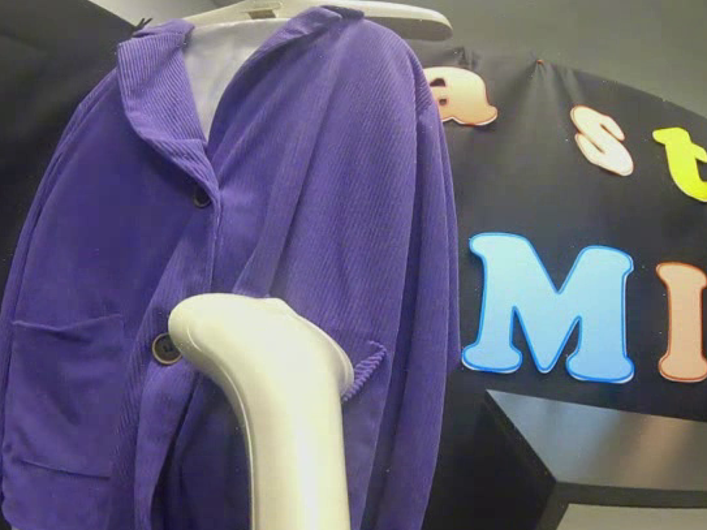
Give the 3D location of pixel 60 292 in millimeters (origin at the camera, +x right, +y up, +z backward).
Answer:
(-229, -12, -281)

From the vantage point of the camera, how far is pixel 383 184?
12.12 inches

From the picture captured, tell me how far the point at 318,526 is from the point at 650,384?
2.846 ft

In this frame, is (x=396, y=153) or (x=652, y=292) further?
(x=652, y=292)

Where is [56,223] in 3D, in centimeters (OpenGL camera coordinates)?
(-23.7, 5.4, -29.0)

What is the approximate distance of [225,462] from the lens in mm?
231

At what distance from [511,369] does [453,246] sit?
0.50 meters

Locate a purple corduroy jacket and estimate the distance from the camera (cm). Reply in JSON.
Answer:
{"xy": [238, 280], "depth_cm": 26.9}

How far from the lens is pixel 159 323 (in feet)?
0.85

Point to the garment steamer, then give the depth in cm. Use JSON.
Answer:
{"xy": [287, 485], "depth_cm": 10.7}

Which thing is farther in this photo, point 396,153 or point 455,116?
point 455,116

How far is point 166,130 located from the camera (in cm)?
30.0

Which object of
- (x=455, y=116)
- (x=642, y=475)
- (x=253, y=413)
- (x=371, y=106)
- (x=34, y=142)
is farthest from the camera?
(x=455, y=116)

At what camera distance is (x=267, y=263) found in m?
0.27

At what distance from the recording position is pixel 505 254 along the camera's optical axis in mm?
812

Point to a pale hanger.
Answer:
(296,0)

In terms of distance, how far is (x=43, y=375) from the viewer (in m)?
0.26

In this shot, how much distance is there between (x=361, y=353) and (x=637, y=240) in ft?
2.67

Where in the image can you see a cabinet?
(664, 525)

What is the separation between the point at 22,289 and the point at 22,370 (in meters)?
0.08

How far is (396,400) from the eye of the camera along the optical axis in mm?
285
